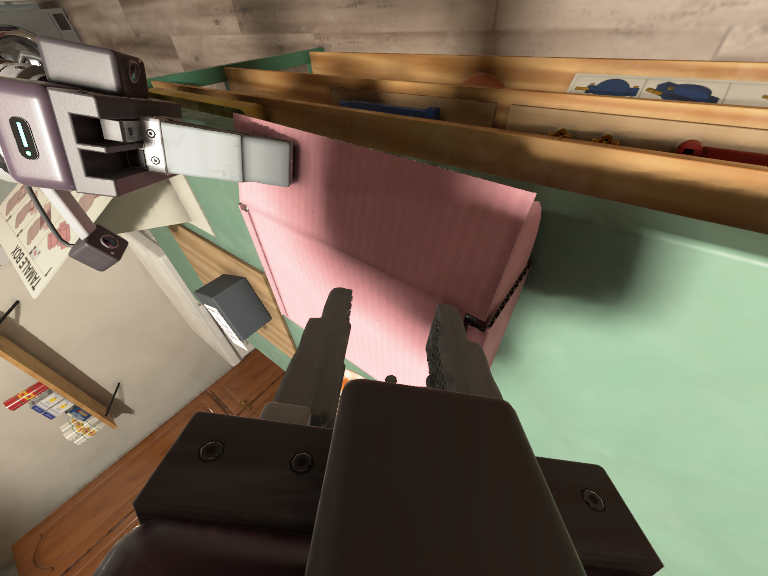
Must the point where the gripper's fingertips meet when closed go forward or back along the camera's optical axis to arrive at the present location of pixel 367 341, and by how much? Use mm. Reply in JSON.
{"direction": "forward", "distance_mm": 124}

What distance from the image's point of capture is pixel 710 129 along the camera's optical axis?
406 millimetres

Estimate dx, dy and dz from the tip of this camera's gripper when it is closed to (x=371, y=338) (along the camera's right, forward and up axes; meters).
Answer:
(-0.015, 0.116, -0.029)

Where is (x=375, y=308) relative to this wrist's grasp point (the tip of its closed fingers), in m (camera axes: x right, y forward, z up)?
(-0.010, 0.082, 0.000)

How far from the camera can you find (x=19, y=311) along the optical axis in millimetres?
1487

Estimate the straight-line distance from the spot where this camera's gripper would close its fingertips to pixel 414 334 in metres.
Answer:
0.073

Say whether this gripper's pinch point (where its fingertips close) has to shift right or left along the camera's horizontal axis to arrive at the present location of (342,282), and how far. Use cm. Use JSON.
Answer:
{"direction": "left", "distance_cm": 3.7}

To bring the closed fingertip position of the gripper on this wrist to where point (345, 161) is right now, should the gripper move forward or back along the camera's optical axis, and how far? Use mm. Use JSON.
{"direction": "forward", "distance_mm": 37}

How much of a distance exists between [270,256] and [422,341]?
17.9cm

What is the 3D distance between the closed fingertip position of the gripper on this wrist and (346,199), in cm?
9.3

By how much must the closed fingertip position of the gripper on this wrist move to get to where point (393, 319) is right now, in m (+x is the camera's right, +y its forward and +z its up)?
(0.004, 0.074, -0.008)

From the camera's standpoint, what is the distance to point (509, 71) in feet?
2.664

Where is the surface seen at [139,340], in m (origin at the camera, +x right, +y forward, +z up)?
(-1.571, 1.979, -0.337)

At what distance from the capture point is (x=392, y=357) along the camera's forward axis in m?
0.269

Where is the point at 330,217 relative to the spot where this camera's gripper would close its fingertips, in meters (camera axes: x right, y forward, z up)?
(-0.041, 0.061, 0.066)

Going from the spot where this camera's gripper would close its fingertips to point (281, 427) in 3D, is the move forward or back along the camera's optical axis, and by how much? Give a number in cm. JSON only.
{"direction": "back", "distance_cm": 9.0}

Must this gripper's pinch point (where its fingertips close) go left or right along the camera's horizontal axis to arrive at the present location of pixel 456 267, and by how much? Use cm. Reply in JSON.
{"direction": "right", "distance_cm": 3.7}

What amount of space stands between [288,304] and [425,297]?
0.212 metres

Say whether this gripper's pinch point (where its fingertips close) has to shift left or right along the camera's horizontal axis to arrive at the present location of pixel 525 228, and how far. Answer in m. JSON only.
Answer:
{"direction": "right", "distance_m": 0.066}

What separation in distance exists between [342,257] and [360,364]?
0.465 ft
